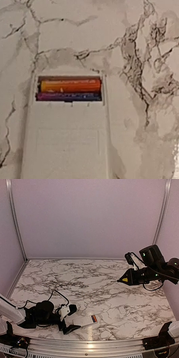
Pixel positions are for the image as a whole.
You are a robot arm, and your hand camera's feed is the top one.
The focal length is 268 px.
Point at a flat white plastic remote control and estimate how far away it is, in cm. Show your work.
Location: (66, 171)
Edge pixels: (21, 165), (111, 165)
Span in pixels = 111 - 21 = 90 px
Actual span ≈ 5.3 cm
Depth = focal length × actual span / span in pixels = 268 × 5.3 / 90 = 15.8 cm
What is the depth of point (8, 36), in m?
0.24
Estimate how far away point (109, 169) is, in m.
0.15
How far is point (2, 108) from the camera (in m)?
0.20
